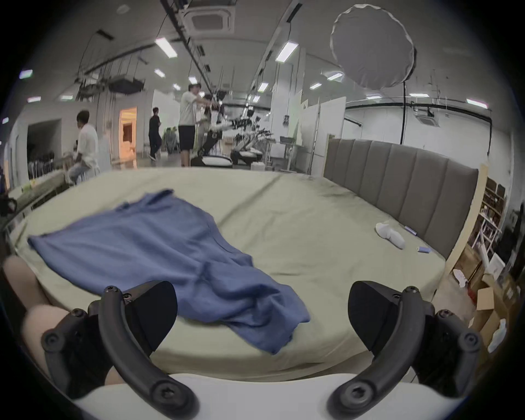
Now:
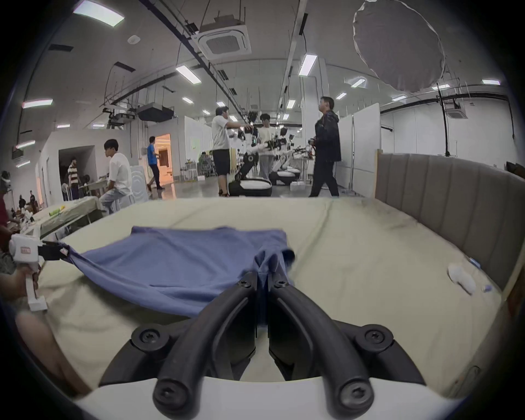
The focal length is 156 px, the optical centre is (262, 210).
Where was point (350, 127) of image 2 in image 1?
[315, 116]
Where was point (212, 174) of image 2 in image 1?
[176, 150]
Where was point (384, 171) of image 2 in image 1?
[332, 153]
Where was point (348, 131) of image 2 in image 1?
[313, 119]
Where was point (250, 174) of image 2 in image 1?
[213, 151]
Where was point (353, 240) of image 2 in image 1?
[287, 198]
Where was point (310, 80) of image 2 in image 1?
[286, 67]
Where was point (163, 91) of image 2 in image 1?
[137, 62]
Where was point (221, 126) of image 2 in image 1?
[188, 102]
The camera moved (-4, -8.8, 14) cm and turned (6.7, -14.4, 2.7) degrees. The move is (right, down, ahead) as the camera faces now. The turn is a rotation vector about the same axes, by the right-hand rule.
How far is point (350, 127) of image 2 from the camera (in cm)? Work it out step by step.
In image 1: (315, 116)
Lens distortion: too large to triangulate
Estimated depth ~ 282.1 cm
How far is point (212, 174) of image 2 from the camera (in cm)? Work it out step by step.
In image 1: (176, 150)
Lens distortion: too large to triangulate
Estimated depth ~ 687.0 cm
